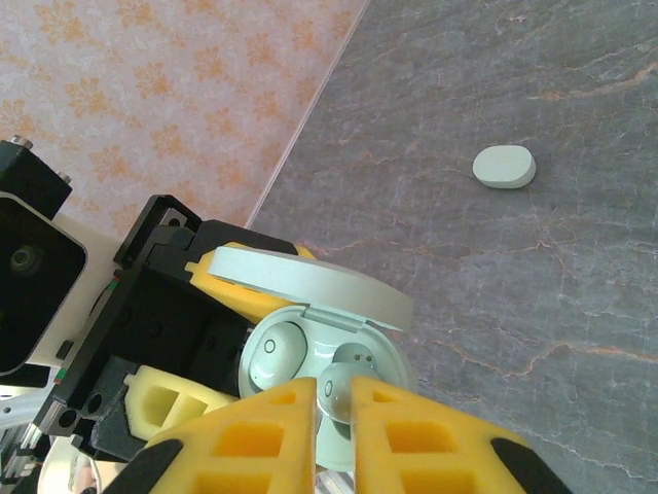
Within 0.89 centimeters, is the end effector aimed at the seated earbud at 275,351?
No
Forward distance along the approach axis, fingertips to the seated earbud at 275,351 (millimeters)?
Approximately 27 millimeters
